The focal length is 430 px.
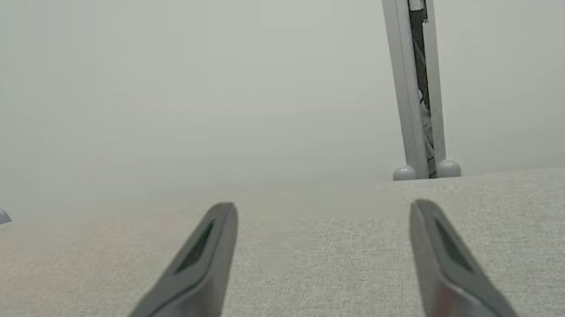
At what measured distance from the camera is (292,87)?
687 millimetres

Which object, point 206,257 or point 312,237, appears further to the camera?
point 312,237

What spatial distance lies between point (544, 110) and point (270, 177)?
0.454 metres

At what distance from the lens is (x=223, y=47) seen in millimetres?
690

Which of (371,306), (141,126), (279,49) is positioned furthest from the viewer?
(141,126)

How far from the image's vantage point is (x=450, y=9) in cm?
56.7

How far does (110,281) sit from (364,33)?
0.457 meters

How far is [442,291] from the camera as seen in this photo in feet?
0.261

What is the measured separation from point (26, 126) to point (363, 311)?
33.15 inches

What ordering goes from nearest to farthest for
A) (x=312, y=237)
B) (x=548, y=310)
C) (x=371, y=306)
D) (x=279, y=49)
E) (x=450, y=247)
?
(x=450, y=247) → (x=548, y=310) → (x=371, y=306) → (x=312, y=237) → (x=279, y=49)

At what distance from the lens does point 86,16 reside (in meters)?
0.729

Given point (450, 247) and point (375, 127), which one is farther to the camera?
point (375, 127)

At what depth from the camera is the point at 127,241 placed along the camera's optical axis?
476 millimetres

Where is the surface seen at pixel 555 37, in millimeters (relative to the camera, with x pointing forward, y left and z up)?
(539, -367, 163)

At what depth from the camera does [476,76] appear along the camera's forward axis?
597 mm

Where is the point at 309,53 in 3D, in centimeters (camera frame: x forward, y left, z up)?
(65.4, -4.3, 16.3)

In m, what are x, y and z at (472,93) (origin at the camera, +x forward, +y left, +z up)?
(0.609, -0.282, 0.095)

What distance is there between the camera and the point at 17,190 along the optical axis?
3.230 feet

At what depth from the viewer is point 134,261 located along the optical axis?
426 millimetres

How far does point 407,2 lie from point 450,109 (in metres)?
0.174

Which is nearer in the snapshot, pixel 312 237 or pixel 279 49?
pixel 312 237

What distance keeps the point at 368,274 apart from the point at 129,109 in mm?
622

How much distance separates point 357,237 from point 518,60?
40.3cm
